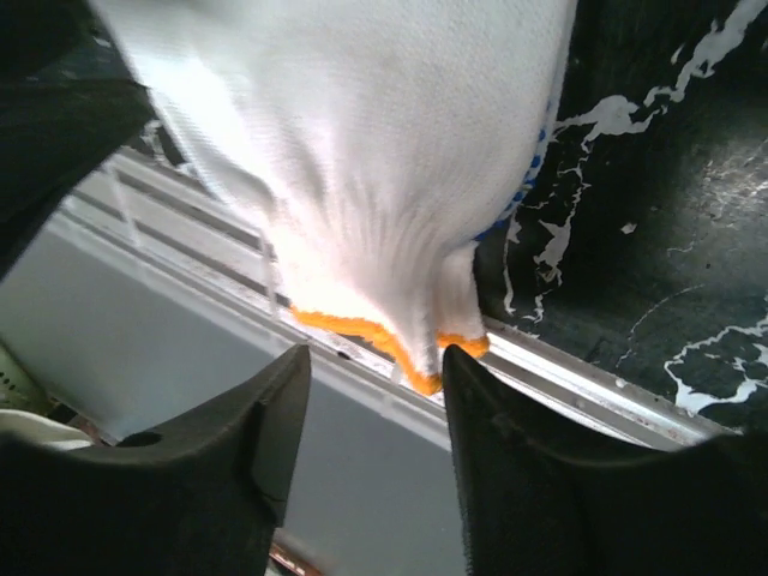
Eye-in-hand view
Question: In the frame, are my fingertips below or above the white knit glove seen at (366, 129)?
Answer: below

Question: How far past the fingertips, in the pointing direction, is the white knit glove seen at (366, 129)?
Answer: approx. 2.8 centimeters

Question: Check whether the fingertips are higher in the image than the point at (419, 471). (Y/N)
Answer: Y

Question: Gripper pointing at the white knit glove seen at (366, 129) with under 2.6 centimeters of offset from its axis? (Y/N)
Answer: N

